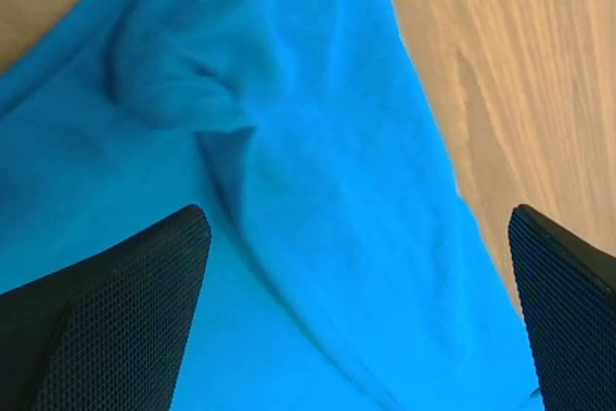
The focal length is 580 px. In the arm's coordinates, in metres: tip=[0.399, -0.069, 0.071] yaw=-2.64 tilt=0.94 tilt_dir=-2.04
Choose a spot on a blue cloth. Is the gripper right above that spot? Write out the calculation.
Blue cloth: pixel (231, 75)
Where the gripper would land: (223, 151)
Gap right in the picture ≈ 0.005 m
Gap up in the picture ≈ 0.024 m
Picture right, in the arm's axes = (cos(yaw), sin(yaw)) = (cos(-2.64), sin(-2.64)) = (-0.877, -0.481)
Picture up, in the arm's axes = (-sin(yaw), cos(yaw)) = (0.481, -0.877)
Move = gap right * picture right + gap up * picture up = 0.005 * (-0.877, -0.481) + 0.024 * (0.481, -0.877) = (0.007, -0.023) m
Target = tip + move = (0.399, -0.069) + (0.007, -0.023) = (0.406, -0.092) m
Length of the move = sqrt(0.007^2 + (-0.023)^2) = 0.024 m
Lined up (within 0.02 m)? 0.024 >= 0.02, so no
